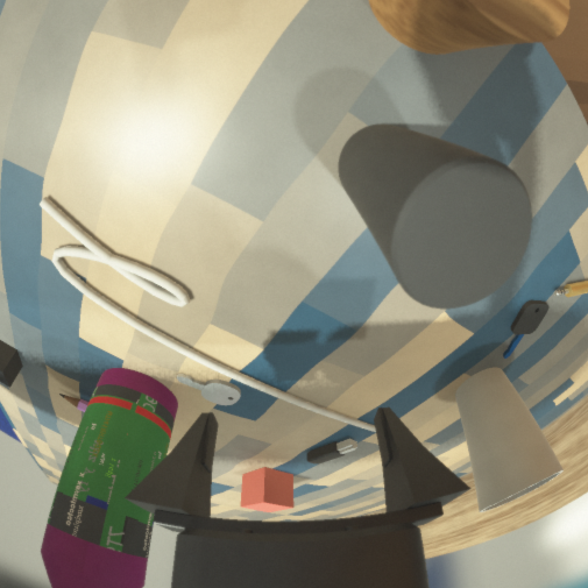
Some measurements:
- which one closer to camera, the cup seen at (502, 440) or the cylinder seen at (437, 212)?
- the cylinder
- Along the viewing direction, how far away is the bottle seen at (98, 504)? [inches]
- roughly 3.9 in
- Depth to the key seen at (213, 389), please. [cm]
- roughly 18.1 cm
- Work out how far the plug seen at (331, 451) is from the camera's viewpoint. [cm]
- roughly 23.3 cm
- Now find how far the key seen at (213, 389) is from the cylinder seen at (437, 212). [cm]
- roughly 17.3 cm
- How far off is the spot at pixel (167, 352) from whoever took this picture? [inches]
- roughly 6.4 in
